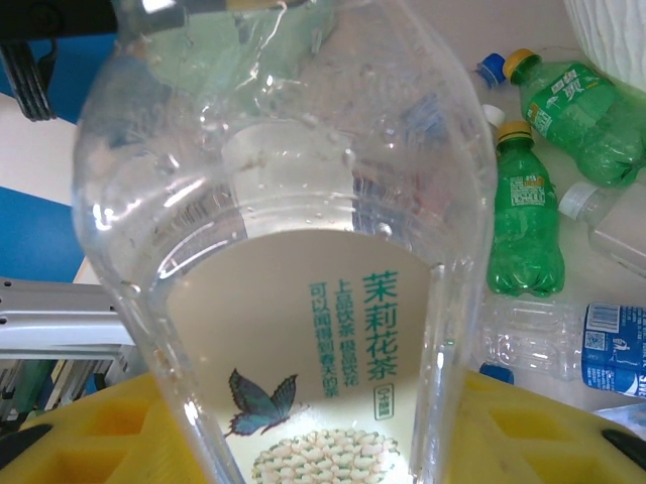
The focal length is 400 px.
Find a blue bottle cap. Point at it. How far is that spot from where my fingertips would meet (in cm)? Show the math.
Where the fingertips would meet: at (326, 383), depth ≈ 9.4 cm
Blue bottle cap: at (490, 68), depth ≈ 39.9 cm
Forward = object depth - fingertip depth = 39.9 - 9.4 = 30.5 cm
Right of the fingertips ≈ 17.0 cm
Down from the fingertips ≈ -21.0 cm
Straight-line distance = √(forward² + right² + down²) = √(30.5² + 17.0² + (-21.0)²) = 40.7 cm
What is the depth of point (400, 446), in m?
0.070
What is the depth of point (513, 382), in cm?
33.1
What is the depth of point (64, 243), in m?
0.623
